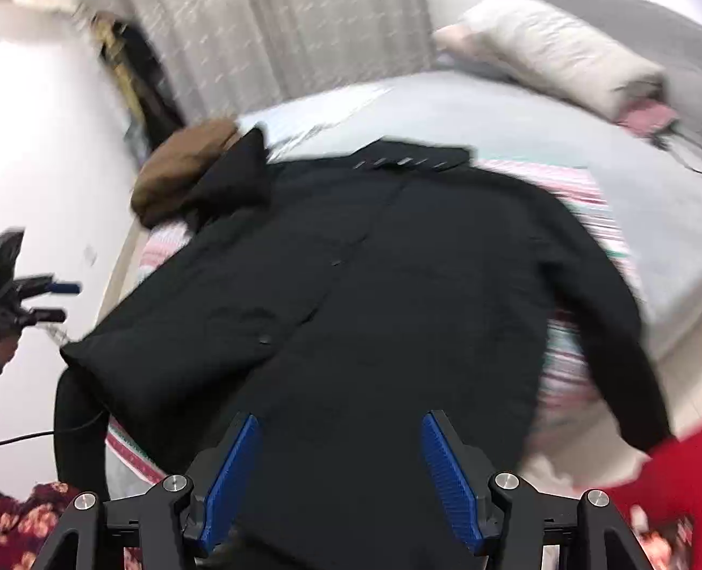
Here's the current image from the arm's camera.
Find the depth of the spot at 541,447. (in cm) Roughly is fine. About 31 cm
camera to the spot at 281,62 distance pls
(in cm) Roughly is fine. About 206 cm
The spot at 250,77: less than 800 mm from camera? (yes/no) No
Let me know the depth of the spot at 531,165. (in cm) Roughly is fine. About 54 cm
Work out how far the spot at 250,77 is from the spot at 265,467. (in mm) About 2597 mm
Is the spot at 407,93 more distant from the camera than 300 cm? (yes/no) No
